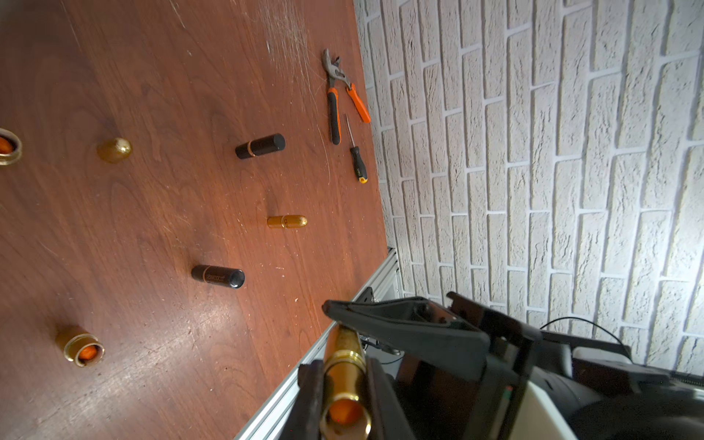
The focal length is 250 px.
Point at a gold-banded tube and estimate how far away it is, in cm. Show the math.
Pixel: (345, 420)
Edges: (324, 382), (366, 382)
Size in the image = 366 - 324 = 42 px
Physical size ~ 1.3 cm
Depth = focal length * physical size / size in the image = 250 * 1.3 / 42 = 7.7 cm
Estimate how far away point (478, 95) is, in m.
0.588
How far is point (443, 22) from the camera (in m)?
0.579
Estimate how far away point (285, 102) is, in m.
0.430
